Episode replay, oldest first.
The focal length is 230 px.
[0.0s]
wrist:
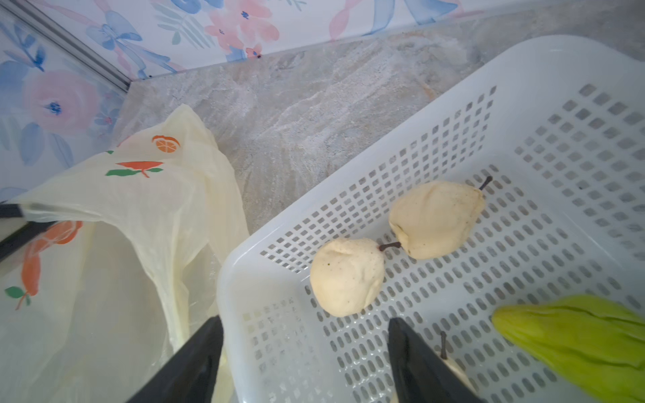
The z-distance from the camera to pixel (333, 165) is 32.7 cm.
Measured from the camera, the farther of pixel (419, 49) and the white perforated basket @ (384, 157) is pixel (419, 49).
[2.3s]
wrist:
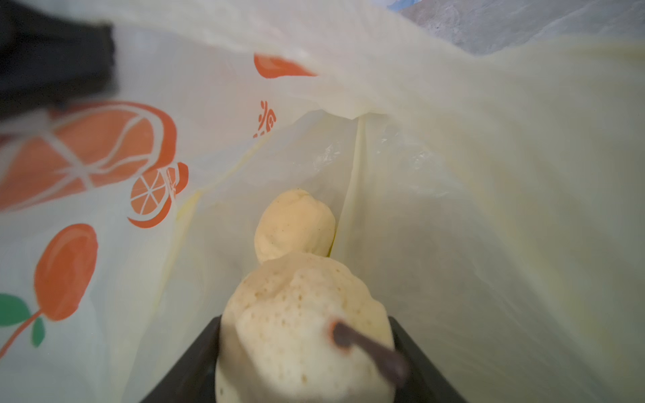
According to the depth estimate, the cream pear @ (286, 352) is 6.5 cm from the camera.
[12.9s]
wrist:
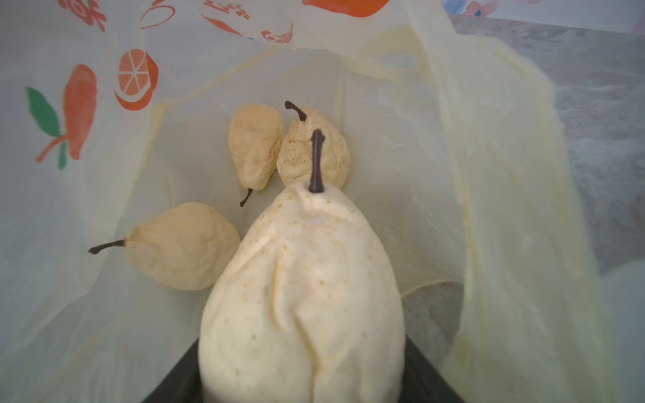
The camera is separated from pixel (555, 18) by 28.9 cm.
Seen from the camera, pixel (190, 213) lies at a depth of 19.3 cm.
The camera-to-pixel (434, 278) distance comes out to 18.2 cm.
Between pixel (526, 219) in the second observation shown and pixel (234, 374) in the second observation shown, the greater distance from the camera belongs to pixel (526, 219) in the second observation shown.
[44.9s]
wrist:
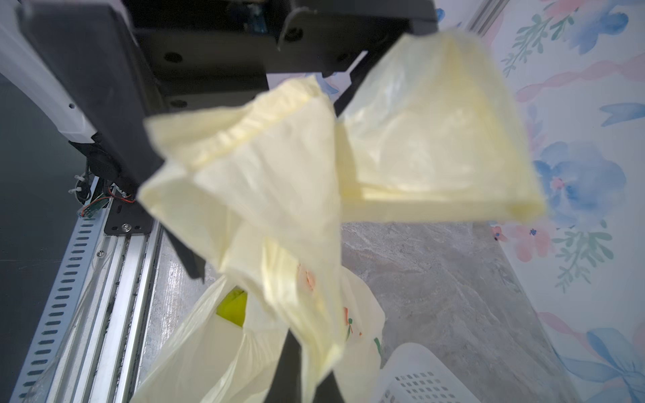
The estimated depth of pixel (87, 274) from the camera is 36.2 cm.
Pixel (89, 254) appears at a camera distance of 37.6 cm.
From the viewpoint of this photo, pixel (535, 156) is 47.0 cm away.
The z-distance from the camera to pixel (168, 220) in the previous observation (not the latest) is 18.8 cm.
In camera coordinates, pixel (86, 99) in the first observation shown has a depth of 56.2 cm.
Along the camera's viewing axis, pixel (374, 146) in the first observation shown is 19.9 cm out.
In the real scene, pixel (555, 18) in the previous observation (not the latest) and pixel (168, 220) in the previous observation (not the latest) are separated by 50.1 cm, point to point.
